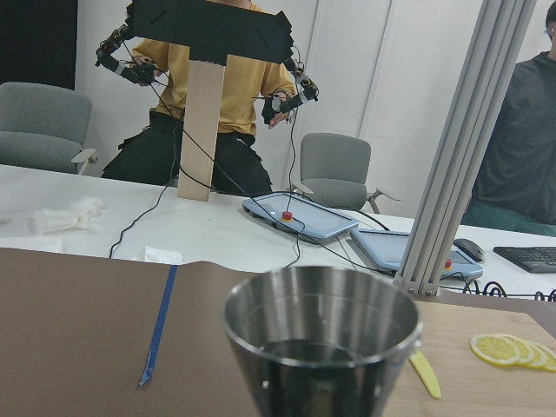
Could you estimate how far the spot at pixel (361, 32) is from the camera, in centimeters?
234.8
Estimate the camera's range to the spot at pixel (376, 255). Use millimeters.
986
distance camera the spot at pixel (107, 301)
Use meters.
0.511
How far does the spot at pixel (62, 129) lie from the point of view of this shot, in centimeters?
203.7
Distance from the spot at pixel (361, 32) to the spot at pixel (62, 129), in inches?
67.8
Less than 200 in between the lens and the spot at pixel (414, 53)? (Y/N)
Y.
